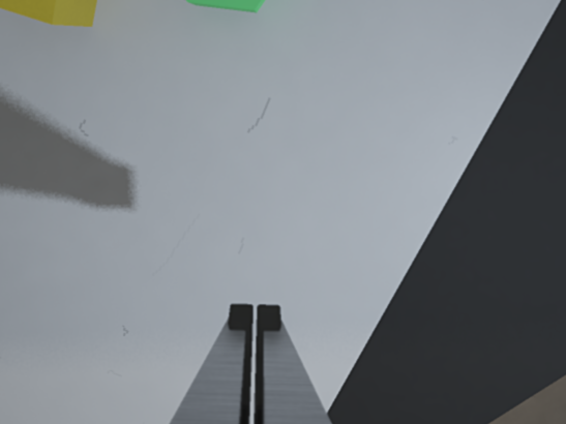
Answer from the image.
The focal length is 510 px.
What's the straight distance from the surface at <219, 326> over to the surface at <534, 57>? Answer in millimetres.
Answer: 139 mm.
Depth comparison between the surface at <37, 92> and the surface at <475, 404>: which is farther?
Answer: The surface at <475, 404>.
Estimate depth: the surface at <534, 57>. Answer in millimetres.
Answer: 159 mm.
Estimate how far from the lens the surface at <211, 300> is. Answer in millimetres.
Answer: 185 mm.
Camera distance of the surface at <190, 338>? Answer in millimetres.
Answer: 191 mm.
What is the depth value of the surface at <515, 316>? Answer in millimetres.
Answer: 190 mm.
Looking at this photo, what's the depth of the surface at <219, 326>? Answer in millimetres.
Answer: 189 mm.
